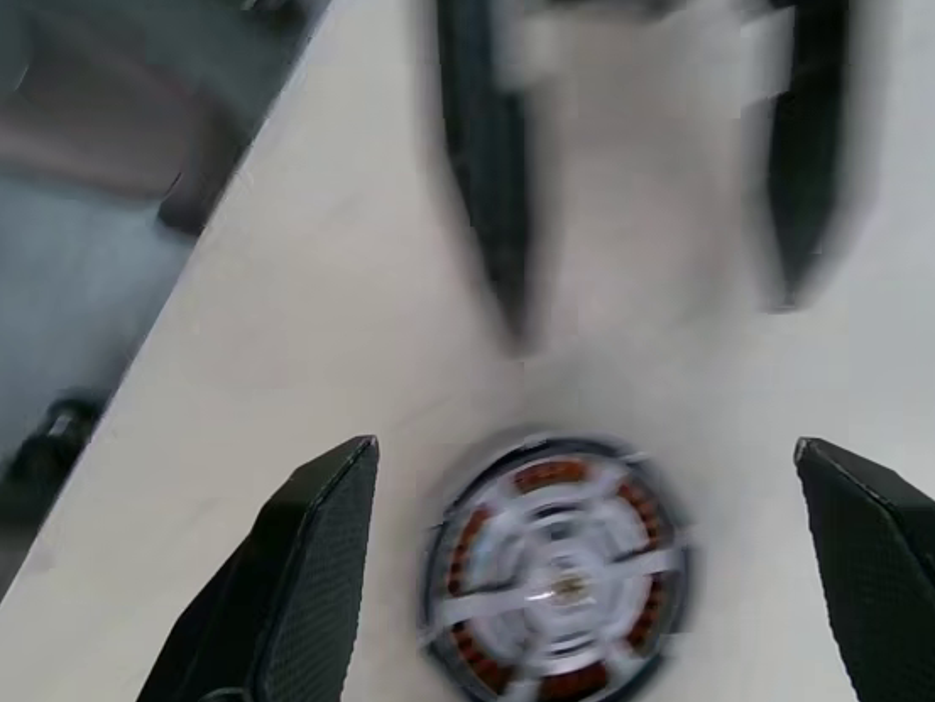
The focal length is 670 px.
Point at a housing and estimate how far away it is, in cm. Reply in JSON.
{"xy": [555, 586], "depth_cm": 18.3}
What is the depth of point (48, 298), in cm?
95.4
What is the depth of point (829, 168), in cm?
14.2
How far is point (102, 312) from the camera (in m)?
0.959
